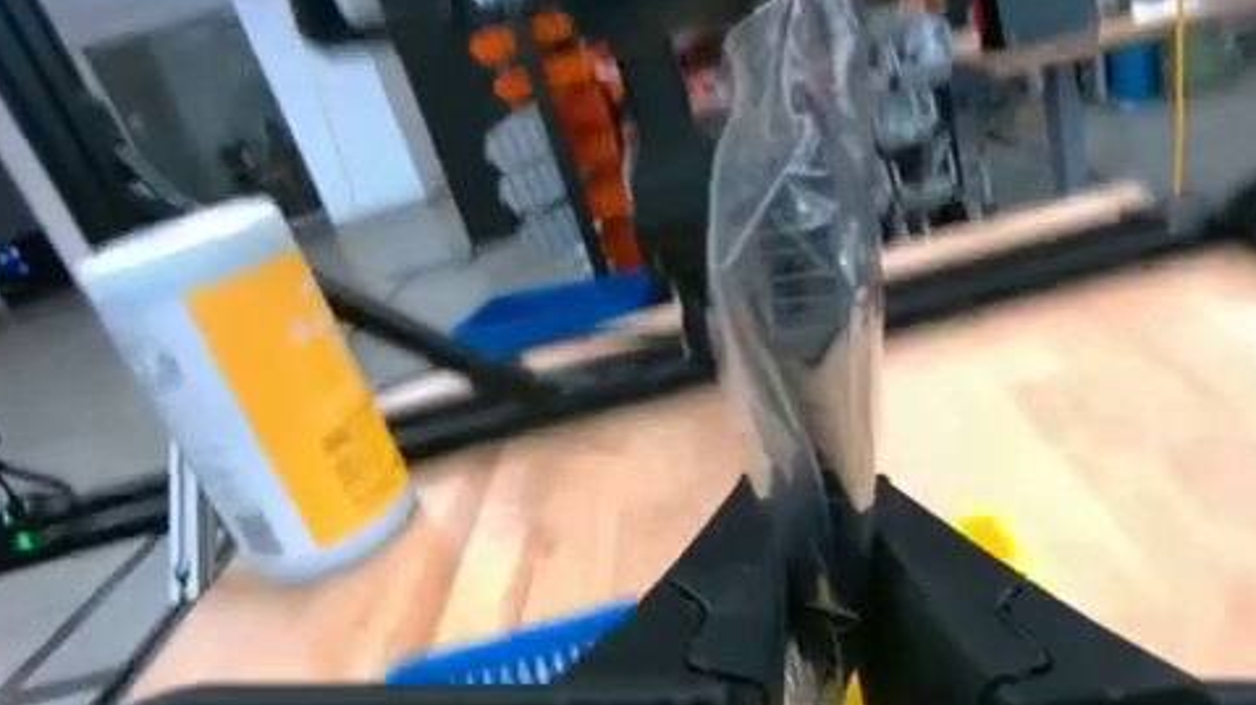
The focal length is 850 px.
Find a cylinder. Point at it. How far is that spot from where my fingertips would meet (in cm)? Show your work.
Where the fingertips would meet: at (808, 510), depth ≈ 10.9 cm
Cylinder: at (205, 294), depth ≈ 44.3 cm
Ahead = object depth - fingertip depth = 44.3 - 10.9 = 33.4 cm
Right of the fingertips ≈ -28.3 cm
Down from the fingertips ≈ -5.5 cm
Total distance = sqrt(ahead^2 + right^2 + down^2) = sqrt(33.4^2 + (-28.3)^2 + (-5.5)^2) = 44.1 cm
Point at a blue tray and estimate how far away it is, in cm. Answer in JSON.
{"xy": [530, 656], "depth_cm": 31.9}
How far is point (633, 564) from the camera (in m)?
0.439
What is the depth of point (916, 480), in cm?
44.0
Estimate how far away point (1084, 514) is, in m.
0.383
